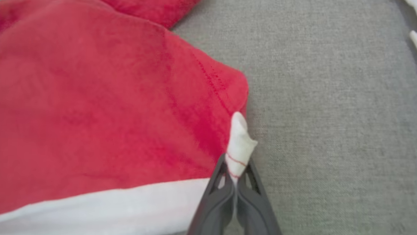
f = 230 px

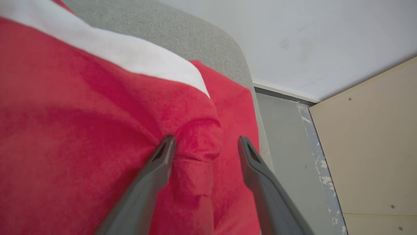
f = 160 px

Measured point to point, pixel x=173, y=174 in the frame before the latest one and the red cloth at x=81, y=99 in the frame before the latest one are 8.0 centimeters apart.
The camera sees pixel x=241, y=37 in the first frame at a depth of 16.6 centimeters.
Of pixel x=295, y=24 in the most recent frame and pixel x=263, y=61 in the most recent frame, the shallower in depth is pixel x=295, y=24 in the most recent frame.
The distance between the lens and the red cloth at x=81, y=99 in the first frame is 15.4 centimeters.
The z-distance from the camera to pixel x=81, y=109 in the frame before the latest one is 15.3 centimeters.
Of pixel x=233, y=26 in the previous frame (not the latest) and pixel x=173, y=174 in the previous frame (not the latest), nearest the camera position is pixel x=173, y=174 in the previous frame (not the latest).
